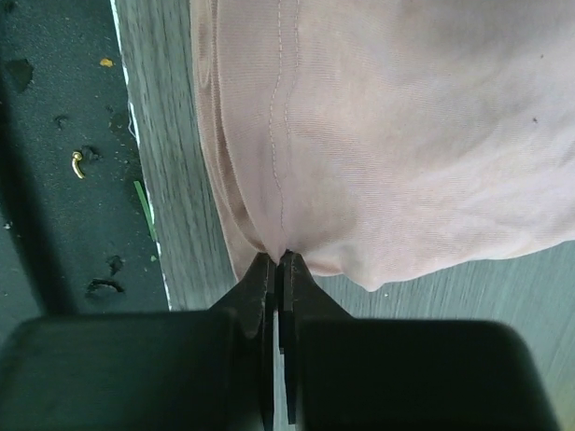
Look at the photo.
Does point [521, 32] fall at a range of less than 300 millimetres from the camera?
yep

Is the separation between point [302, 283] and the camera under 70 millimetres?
nope

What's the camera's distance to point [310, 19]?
116 millimetres

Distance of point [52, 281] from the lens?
144 millimetres

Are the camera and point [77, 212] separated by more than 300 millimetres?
nope

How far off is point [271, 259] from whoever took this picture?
132 millimetres

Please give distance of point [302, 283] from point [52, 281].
105 millimetres

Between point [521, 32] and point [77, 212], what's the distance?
184 millimetres

